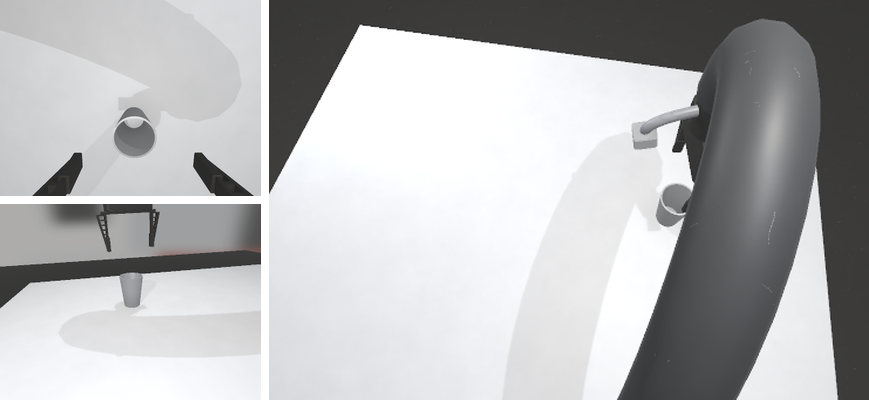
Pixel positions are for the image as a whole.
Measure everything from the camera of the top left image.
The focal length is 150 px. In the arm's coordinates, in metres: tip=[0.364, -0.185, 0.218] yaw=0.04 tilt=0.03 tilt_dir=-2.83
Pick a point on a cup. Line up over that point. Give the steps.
Cup: at (134, 134)
Where the gripper would land: (135, 111)
Gap right in the picture ≈ -0.001 m
Gap up in the picture ≈ -0.037 m
Picture right, in the arm's axes = (cos(yaw), sin(yaw)) = (cos(0.04), sin(0.04)) = (0.999, 0.040)
Picture up, in the arm's axes = (-sin(yaw), cos(yaw)) = (-0.040, 0.999)
Move = gap right × picture right + gap up × picture up = -0.001 × (0.999, 0.040) + (-0.037) × (-0.040, 0.999) = (0.000, -0.037) m
Goal = tip + move = (0.364, -0.185) + (0.000, -0.037) = (0.364, -0.222) m
Distance to move = √(0.000² + (-0.037)²) = 0.037 m
Already lined up (within 0.02 m)? 0.037 ≥ 0.02, so no
